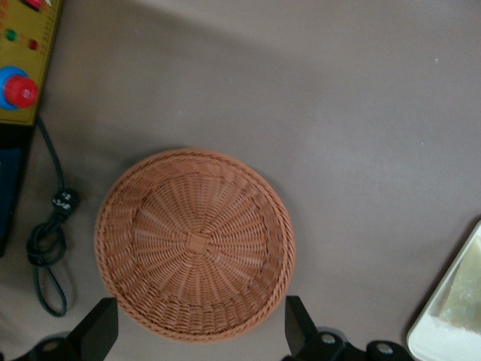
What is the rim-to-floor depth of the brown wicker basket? 0.039 metres
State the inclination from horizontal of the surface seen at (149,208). 5°
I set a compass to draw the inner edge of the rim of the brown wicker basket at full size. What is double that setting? 0.275 metres
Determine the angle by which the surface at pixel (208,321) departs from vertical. 53°
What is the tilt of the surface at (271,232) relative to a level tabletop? 55°
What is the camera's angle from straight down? 7°
